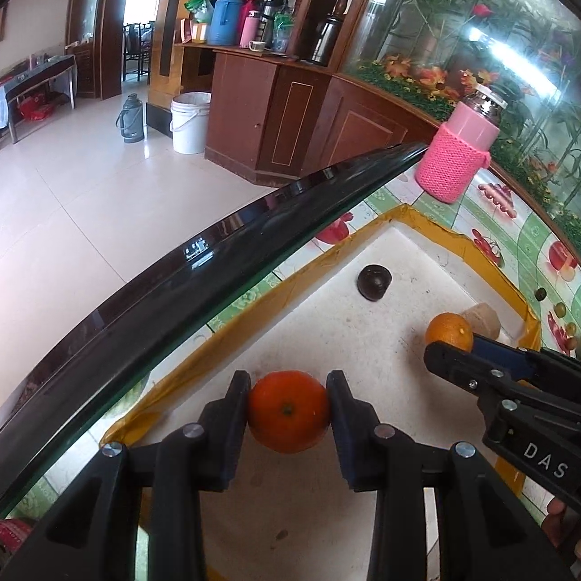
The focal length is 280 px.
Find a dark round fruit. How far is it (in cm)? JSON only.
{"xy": [375, 278], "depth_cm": 18.3}
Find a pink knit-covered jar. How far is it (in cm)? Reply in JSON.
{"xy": [457, 153], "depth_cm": 25.9}
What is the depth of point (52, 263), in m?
0.894
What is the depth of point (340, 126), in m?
1.066
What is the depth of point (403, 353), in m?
0.178
